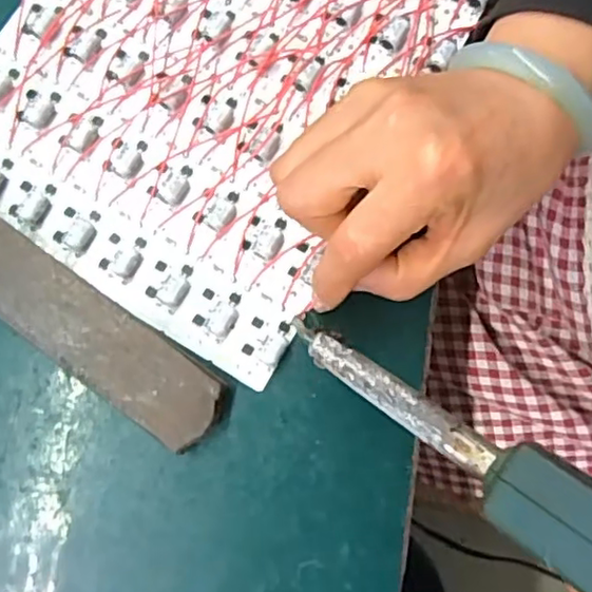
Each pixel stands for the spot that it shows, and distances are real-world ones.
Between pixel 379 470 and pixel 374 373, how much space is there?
0.194ft

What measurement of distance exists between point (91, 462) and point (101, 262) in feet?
0.287

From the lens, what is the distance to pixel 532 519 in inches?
7.83

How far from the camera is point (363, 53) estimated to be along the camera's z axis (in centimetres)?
31.8

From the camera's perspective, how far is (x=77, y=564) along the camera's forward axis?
27.8cm

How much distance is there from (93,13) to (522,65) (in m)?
0.207

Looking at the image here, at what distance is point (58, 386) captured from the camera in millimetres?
290

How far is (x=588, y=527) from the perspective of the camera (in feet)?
0.628

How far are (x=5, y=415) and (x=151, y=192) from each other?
0.117 meters

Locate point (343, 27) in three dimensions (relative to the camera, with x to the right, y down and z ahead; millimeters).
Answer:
(22, -131, 314)

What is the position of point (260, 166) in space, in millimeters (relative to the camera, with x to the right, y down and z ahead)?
(-18, -62, 305)

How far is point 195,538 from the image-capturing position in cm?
27.9

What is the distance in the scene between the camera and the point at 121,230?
302 mm

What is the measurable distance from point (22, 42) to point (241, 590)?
274 mm

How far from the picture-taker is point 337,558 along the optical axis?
0.281 meters

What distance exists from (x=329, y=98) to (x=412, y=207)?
109 millimetres

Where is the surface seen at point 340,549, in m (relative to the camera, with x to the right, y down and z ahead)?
(0.017, 0.102, 0.281)

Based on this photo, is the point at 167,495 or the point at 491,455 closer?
the point at 491,455

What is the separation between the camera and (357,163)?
0.237m
